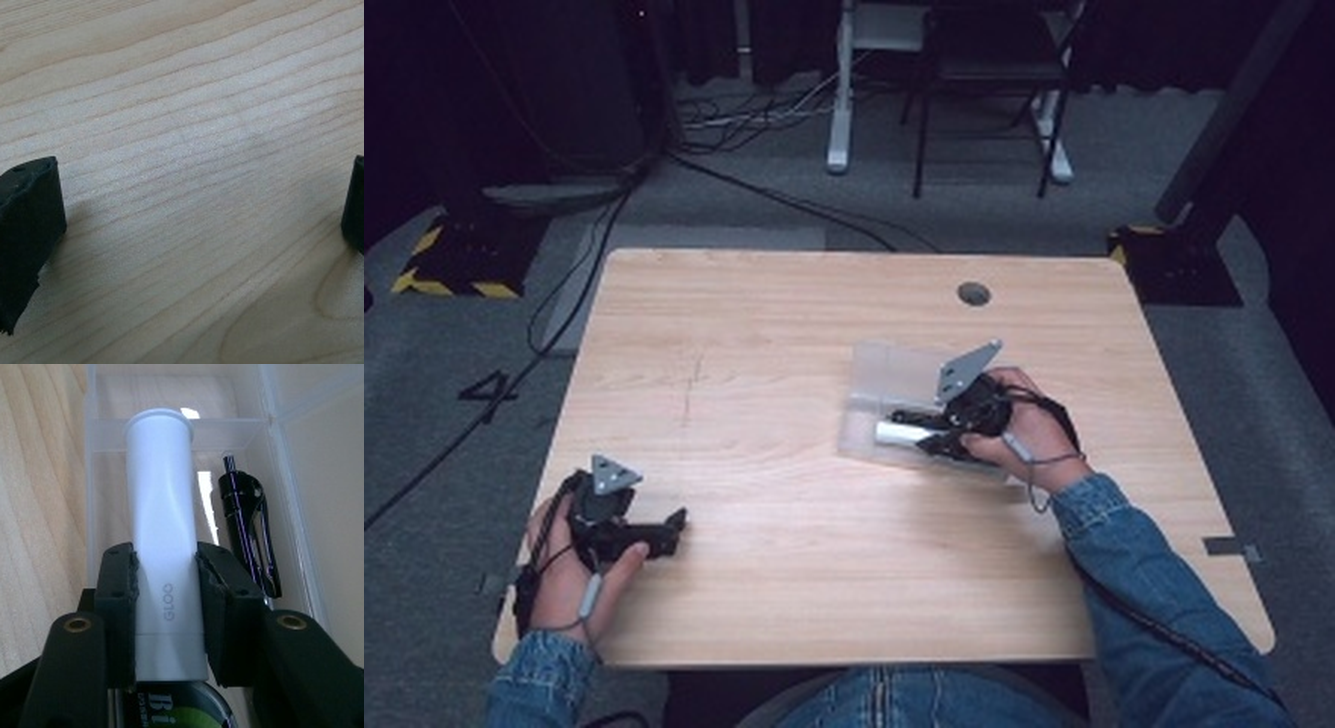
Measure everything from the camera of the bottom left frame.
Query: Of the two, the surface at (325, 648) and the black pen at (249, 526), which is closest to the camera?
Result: surface at (325, 648)
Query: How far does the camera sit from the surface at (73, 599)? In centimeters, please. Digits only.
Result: 11.7
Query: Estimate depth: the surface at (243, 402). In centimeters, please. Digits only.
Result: 15.9
